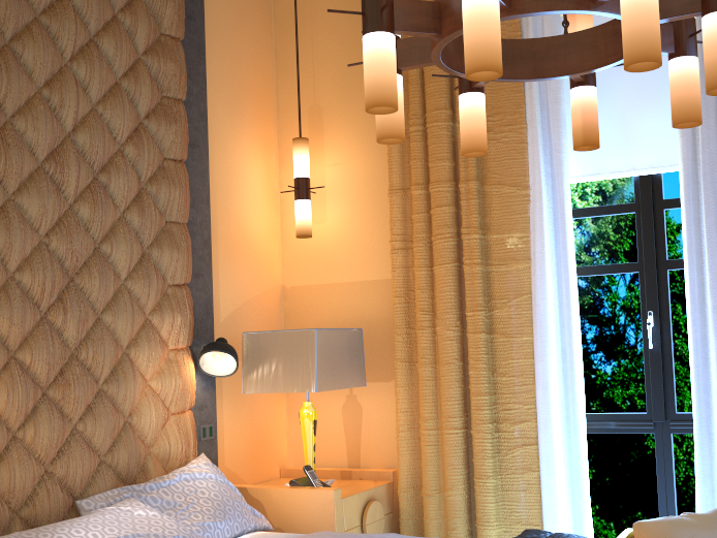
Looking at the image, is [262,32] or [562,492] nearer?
[562,492]

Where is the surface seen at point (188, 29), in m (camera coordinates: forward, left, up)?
(4.54, 0.83, 1.17)

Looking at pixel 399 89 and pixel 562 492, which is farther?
pixel 562 492

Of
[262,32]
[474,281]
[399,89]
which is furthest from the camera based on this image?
[262,32]

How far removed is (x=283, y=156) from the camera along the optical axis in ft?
17.2

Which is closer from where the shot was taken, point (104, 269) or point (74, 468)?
point (74, 468)

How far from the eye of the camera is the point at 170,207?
4260 mm

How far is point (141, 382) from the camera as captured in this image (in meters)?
3.98

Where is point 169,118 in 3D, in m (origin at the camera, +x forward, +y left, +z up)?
(4.28, 0.87, 0.69)

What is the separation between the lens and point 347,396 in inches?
195

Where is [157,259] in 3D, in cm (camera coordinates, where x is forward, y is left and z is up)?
(417, 90, 4)

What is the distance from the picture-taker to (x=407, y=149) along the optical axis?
4703 millimetres

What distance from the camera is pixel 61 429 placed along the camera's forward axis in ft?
11.7

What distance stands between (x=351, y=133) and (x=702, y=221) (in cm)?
193

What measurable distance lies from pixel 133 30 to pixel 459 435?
2.40m

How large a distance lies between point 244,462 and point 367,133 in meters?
1.86

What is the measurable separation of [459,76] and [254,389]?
79.1 inches

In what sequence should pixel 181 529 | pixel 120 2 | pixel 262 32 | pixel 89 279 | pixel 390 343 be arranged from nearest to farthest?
pixel 181 529 < pixel 89 279 < pixel 120 2 < pixel 390 343 < pixel 262 32

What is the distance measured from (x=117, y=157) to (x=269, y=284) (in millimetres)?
1341

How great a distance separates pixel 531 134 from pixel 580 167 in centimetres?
41

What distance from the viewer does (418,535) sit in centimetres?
454

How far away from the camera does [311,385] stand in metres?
4.25

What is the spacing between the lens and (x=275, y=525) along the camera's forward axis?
4301 mm
